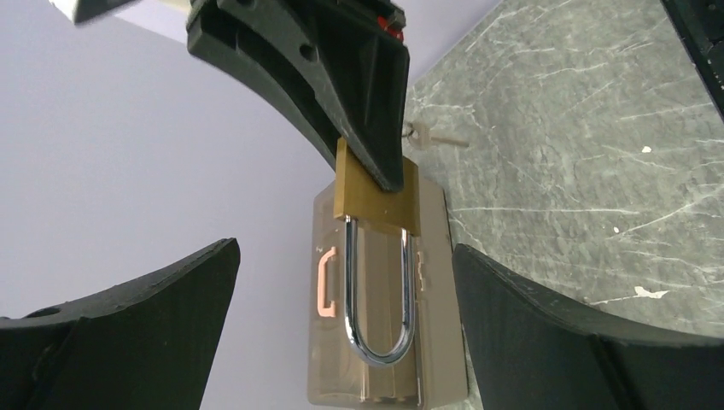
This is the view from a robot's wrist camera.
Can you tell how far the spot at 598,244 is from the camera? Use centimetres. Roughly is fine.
48 cm
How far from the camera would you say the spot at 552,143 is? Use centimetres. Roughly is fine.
57 cm
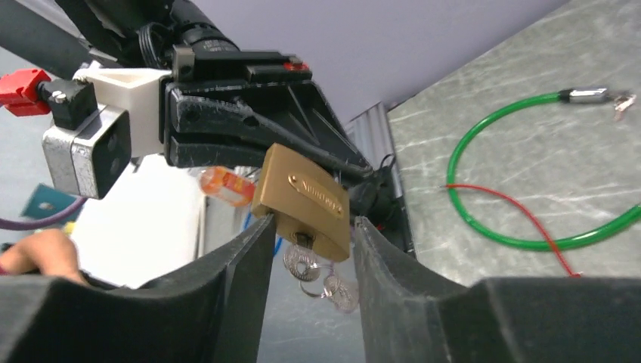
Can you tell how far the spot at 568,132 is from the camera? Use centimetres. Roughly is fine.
50 cm
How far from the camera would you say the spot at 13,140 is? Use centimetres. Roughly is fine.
231 cm
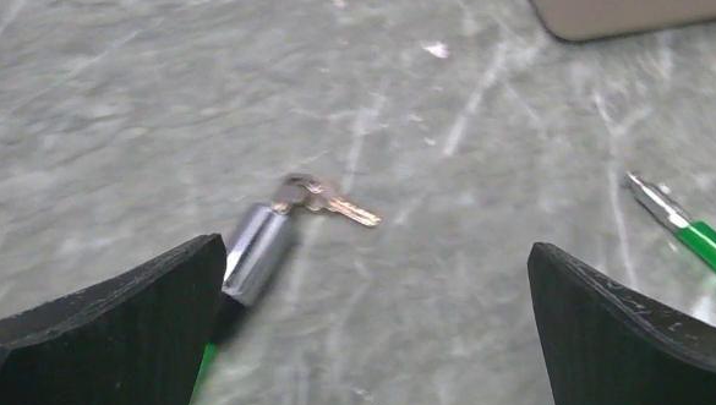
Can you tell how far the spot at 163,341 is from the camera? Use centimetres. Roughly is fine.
12 cm
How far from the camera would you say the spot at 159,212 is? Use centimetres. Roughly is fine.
25 cm
